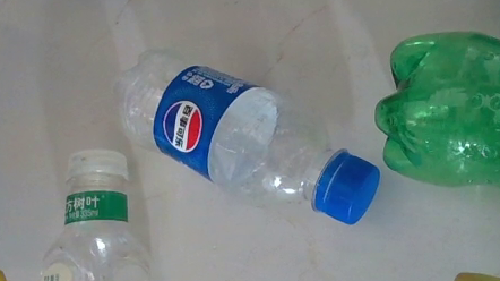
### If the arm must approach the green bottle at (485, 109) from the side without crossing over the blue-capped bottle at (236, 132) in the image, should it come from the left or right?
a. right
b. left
a.

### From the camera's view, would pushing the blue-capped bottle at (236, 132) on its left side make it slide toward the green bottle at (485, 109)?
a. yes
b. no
a.

